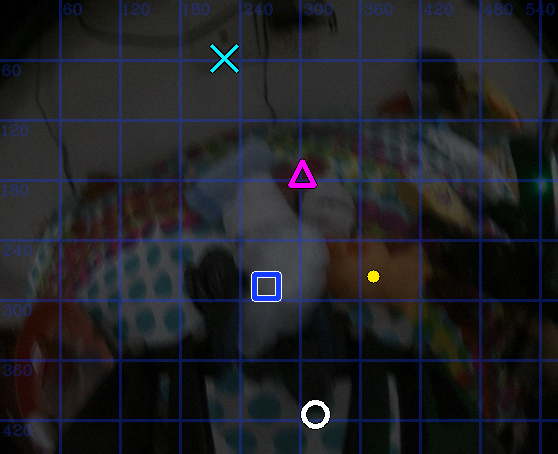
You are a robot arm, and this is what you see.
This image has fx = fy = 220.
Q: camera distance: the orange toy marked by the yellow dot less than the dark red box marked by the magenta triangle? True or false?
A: True
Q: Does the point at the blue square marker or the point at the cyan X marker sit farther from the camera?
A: The point at the cyan X marker
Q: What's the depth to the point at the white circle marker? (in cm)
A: Roughly 11.5 cm
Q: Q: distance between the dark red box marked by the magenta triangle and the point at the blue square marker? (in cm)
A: Roughly 13.8 cm
